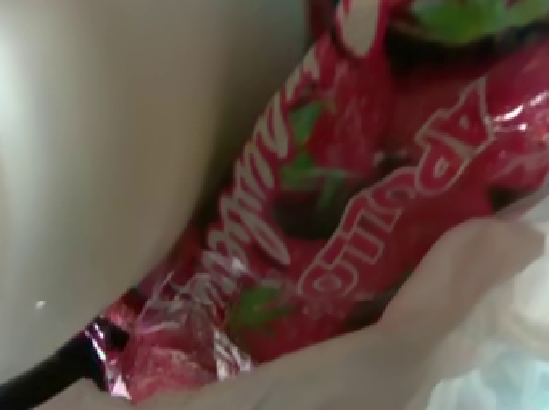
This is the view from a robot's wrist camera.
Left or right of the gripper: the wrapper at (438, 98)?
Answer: right
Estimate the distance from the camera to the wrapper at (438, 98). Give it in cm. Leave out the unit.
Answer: 7.4
